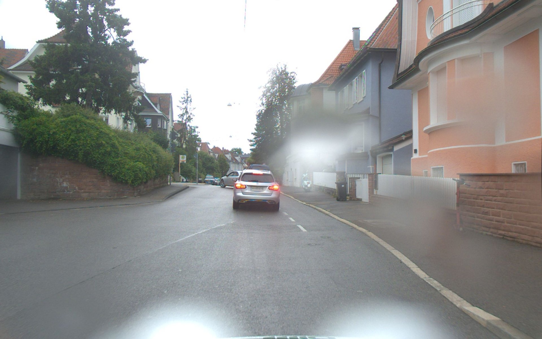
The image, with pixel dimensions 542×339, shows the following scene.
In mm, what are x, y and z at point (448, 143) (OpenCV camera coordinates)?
(5625, -735, 14778)

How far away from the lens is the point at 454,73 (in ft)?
47.0

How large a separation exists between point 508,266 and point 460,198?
4.20 meters

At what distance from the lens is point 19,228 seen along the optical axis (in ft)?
38.1

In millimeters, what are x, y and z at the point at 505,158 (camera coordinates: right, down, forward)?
(6676, -215, 13225)

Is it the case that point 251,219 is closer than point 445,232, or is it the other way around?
point 445,232

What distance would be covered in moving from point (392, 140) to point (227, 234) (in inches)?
652

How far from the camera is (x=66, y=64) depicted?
28.0 metres

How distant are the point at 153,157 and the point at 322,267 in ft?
59.7

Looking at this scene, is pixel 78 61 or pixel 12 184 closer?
pixel 12 184

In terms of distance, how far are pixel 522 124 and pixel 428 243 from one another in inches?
221

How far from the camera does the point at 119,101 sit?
92.4ft

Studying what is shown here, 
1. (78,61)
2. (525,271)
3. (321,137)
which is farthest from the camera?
(321,137)

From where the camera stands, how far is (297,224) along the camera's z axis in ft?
41.9

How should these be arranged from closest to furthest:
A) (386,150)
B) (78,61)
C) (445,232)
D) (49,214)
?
(445,232) < (49,214) < (386,150) < (78,61)

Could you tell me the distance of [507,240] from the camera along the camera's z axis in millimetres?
9471

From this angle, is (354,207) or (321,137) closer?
(354,207)

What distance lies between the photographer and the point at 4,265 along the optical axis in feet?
23.4

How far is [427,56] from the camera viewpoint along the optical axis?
15.6 metres

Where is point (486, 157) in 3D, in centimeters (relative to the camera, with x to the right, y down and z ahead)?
(633, -26, 1368)

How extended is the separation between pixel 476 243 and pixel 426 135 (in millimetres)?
10169

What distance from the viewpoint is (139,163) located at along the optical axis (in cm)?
2247

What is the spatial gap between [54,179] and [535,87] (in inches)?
800
